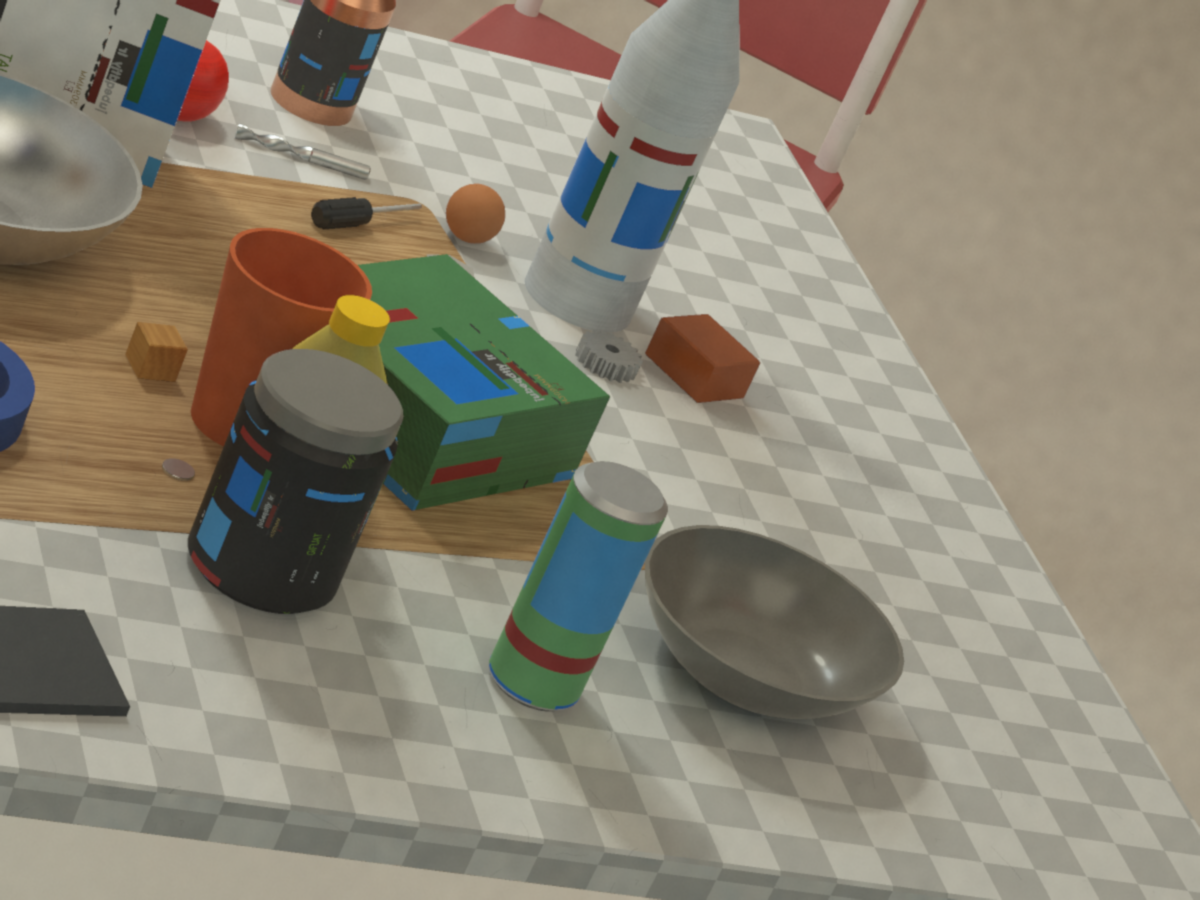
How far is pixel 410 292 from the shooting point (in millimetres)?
1995

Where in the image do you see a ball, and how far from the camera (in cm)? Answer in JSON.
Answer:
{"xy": [475, 213], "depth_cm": 220.0}

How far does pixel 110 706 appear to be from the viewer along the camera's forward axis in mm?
1636

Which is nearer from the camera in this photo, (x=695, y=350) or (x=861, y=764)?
(x=861, y=764)

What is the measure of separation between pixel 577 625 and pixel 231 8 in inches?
31.47

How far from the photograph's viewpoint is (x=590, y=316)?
2.183m

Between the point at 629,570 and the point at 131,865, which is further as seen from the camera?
the point at 131,865

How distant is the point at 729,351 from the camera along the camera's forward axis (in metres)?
2.169

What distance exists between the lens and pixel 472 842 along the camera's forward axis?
1.679 meters

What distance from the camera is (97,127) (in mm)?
2036

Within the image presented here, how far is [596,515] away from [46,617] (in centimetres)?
28.5

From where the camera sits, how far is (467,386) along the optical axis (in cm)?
192.5

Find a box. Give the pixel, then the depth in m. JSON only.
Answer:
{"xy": [474, 389], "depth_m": 1.925}

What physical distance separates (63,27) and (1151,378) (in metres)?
2.907

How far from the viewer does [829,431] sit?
2.199 m

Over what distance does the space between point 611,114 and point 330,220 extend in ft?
0.636

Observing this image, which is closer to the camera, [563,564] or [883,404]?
[563,564]

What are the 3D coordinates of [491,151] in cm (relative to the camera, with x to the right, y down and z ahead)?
(-7.7, -21.1, 236.3)

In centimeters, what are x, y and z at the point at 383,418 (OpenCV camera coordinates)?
(-11.2, -1.6, 173.6)
